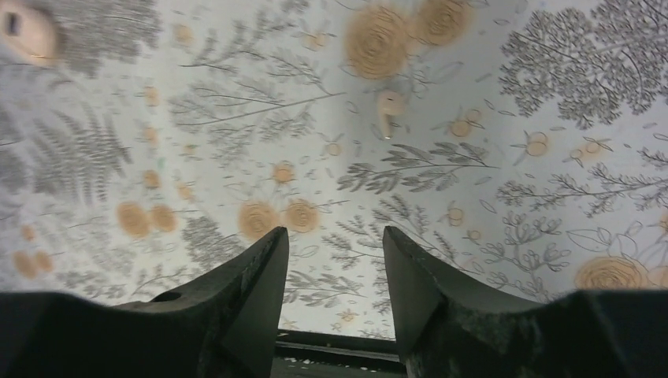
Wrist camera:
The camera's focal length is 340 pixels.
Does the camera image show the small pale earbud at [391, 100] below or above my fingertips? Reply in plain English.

In the camera image, the small pale earbud at [391, 100] is above the fingertips.

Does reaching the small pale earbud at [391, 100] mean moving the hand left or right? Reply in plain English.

To grasp the small pale earbud at [391, 100], the jaws have to slide right.

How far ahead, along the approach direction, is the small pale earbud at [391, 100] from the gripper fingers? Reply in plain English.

Looking down the gripper's axis, the fingertips are behind the small pale earbud at [391, 100] by 11.4 cm.

